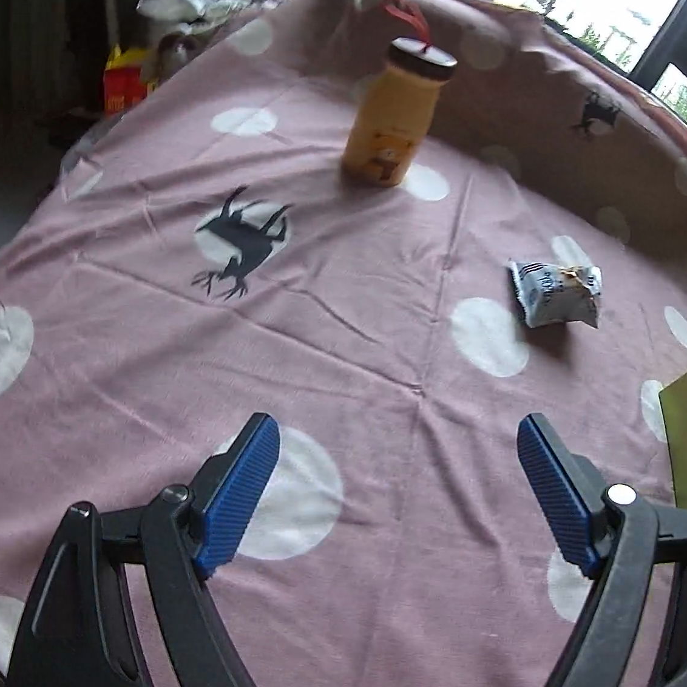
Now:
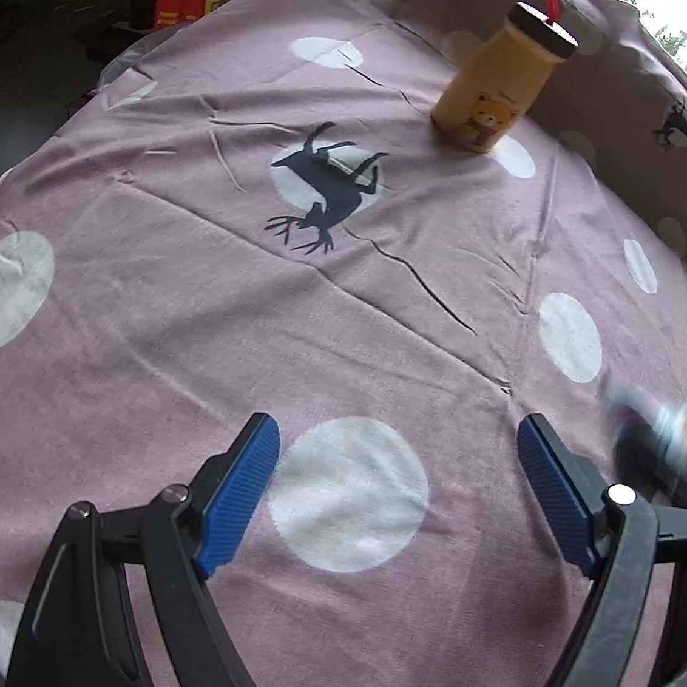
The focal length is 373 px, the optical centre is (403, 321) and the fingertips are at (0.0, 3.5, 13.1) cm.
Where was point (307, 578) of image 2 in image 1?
[239, 565]
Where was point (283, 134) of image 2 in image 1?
[203, 204]
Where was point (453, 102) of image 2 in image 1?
[355, 145]
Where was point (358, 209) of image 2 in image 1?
[269, 256]
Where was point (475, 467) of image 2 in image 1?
[390, 463]
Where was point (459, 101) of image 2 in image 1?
[359, 143]
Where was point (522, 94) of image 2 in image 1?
[414, 124]
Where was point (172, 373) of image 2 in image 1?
[124, 403]
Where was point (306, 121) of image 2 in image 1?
[223, 189]
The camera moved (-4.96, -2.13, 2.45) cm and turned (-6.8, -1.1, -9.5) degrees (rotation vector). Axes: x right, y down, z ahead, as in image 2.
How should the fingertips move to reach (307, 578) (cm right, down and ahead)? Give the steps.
Match in image 1: (239, 565)
Lens distortion: large, but it mostly cancels out here
Without the rotation = (239, 565) rotated by (6.8, 1.1, 9.5) degrees = (225, 478)
Shift in y = 478 - 578 = -100 px
Pixels from centre = 478 - 321 = 157 px
Depth = (focal length * move down - pixels from centre * move ahead) / shift = (373 * (-2.13) - 157 * 2.45) / (-100) = (-794.49 - 384.65) / (-100) = -1179.14 / (-100) = 11.8 cm
Right of the camera ≈ -3.8 cm
Down from the camera ≈ 10.1 cm
From the fingertips = (right, down, depth) - fingertips = (-3.8, 10.1, 11.8) - (0.0, 3.5, 13.1) = (-3.8, 6.6, -1.3) cm
Would closing now pinch that exact spot? no
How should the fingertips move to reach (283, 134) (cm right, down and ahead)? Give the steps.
Match in image 1: (203, 204)
Lens distortion: too large to triangulate
Depth ≈ 20.4 cm
Right of the camera ≈ -7.5 cm
Down from the camera ≈ -11.7 cm
From the fingertips = (right, down, depth) - fingertips = (-7.5, -11.7, 20.4) - (0.0, 3.5, 13.1) = (-7.5, -15.2, 7.3) cm
Would closing now pinch that exact spot? no
